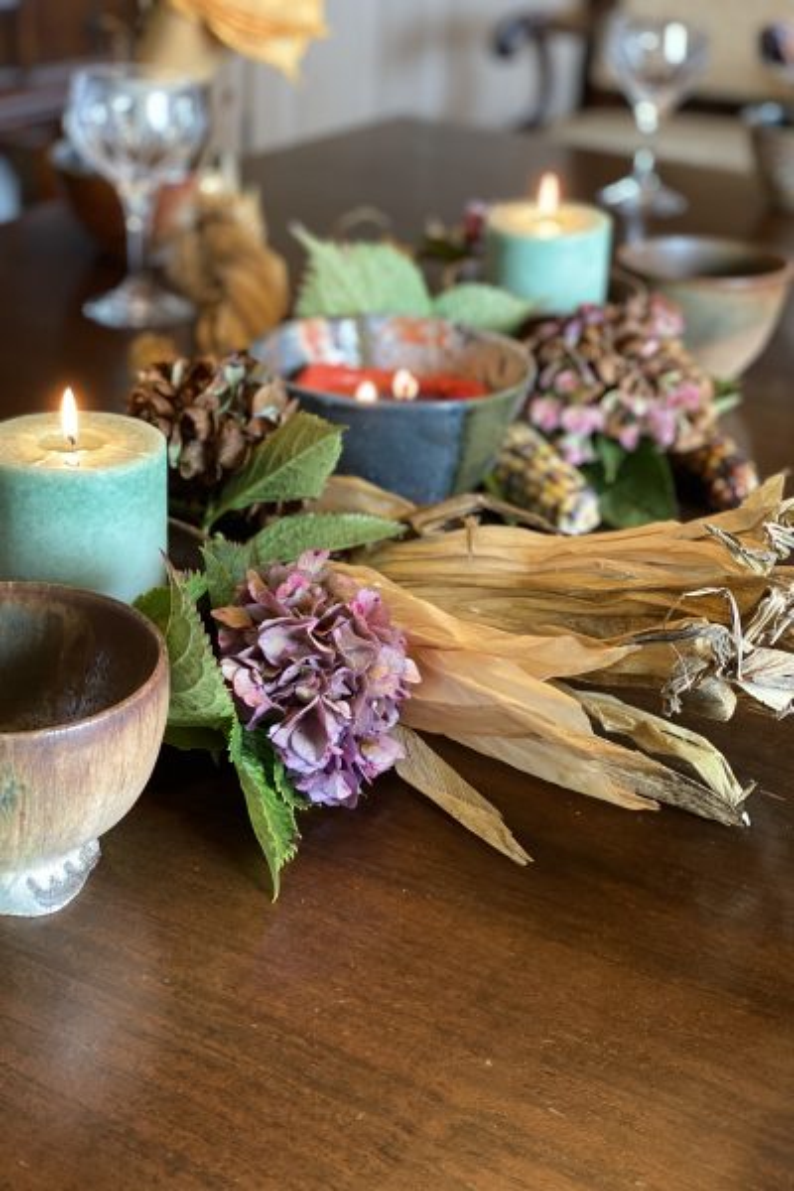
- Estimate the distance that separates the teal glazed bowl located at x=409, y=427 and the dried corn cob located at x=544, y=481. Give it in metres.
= 0.10
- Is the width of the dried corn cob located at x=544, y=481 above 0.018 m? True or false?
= True
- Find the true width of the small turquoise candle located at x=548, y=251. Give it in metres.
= 0.08
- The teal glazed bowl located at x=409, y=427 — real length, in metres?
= 0.13
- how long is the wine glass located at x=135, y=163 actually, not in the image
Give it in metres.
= 0.17
